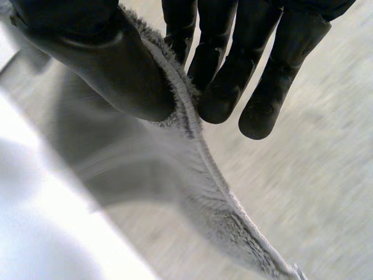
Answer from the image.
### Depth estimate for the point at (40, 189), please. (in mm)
541mm

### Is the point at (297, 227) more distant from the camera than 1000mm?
No

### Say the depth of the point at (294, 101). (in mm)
567mm

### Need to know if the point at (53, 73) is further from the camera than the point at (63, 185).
Yes

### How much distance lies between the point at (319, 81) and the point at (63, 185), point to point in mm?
712mm

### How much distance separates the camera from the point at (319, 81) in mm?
560mm

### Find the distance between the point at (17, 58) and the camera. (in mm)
798mm

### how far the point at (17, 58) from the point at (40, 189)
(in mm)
535mm

